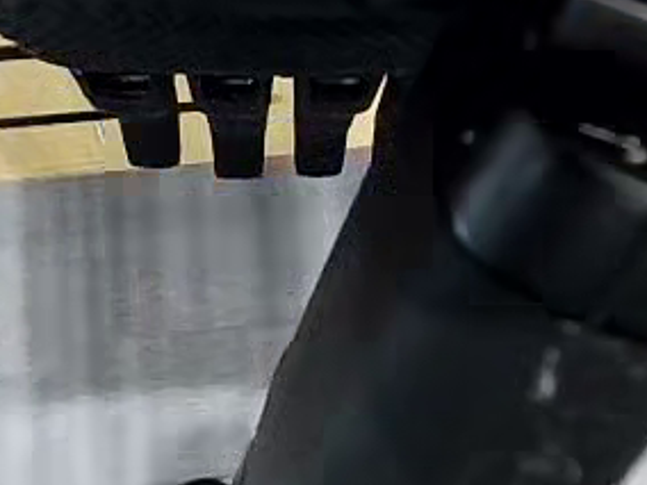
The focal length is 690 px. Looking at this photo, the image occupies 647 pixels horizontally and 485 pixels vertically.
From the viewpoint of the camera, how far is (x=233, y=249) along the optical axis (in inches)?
27.08

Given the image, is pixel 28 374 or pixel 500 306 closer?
pixel 500 306

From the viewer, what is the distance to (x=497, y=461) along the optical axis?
62 mm

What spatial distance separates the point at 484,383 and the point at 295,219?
0.638 meters

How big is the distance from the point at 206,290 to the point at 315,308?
24.17 inches

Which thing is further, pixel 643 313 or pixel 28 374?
pixel 28 374

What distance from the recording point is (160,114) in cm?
13.5

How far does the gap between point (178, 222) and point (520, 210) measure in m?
0.661

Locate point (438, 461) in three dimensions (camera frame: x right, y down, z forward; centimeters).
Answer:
(1.1, 2.0, 6.4)

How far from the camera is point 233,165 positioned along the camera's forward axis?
186mm

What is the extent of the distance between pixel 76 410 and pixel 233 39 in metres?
0.650

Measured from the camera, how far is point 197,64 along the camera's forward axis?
0.282ft

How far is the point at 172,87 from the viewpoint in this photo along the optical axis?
0.400 ft

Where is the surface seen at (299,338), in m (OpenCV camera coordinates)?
(-0.003, 0.011, 0.080)

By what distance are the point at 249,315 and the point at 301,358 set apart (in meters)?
0.606

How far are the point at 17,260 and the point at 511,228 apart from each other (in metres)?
0.709

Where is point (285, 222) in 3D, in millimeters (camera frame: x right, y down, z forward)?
(-37, -20, 694)

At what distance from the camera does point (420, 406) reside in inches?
2.47

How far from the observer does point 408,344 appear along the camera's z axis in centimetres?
6.1

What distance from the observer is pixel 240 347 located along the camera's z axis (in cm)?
67.0

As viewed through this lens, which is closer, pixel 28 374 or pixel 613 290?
pixel 613 290
